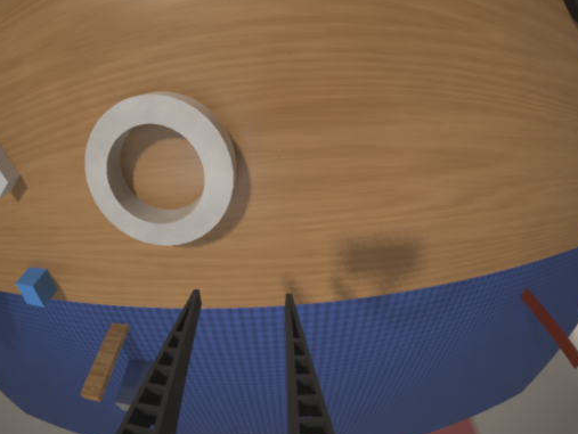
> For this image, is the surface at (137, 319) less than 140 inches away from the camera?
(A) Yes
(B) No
(A) Yes
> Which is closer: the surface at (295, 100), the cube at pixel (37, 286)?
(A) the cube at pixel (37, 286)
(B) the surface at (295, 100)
(B) the surface at (295, 100)
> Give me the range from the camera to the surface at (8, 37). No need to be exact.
5 inches
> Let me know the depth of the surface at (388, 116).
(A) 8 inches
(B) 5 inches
(A) 8 inches
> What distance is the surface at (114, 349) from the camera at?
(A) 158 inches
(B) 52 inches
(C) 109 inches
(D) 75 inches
(B) 52 inches
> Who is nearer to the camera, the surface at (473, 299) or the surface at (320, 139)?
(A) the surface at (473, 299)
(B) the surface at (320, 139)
(B) the surface at (320, 139)
